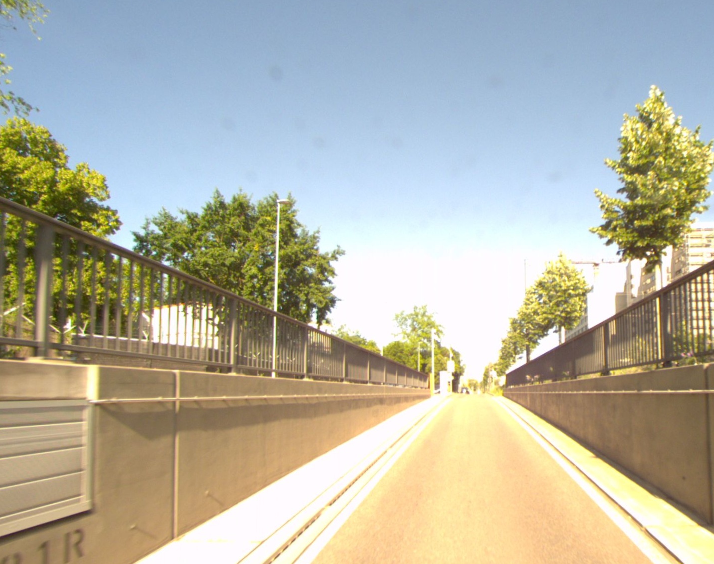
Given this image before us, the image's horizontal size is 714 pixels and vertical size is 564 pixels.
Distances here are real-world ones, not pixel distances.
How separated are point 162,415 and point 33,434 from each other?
1.20 m

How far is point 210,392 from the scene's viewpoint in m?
5.12

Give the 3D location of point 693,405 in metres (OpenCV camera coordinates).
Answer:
(3.13, 1.09, 3.54)

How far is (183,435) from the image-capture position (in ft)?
15.1

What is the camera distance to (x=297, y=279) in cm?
3989

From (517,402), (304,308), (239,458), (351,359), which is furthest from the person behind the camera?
(304,308)

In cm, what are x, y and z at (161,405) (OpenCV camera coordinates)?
(-166, 112, 443)

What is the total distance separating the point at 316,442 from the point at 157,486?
13.1ft

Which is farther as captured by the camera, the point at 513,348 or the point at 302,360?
the point at 513,348

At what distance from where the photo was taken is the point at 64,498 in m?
3.40

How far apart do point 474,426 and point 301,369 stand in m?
6.45

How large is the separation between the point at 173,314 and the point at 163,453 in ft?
4.60

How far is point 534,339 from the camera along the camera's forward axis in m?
27.3

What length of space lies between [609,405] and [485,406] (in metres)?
14.1

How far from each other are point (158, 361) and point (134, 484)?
1215 millimetres

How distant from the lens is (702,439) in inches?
131

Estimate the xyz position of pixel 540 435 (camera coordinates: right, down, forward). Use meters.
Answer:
(4.19, 3.45, 9.45)

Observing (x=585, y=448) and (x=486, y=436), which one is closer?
(x=585, y=448)

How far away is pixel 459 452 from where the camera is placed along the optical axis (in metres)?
8.52

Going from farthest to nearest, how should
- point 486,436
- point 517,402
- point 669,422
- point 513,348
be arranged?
point 513,348 → point 517,402 → point 486,436 → point 669,422

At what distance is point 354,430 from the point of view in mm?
10342

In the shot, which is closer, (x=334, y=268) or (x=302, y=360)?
(x=302, y=360)

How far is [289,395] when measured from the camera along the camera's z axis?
705 centimetres
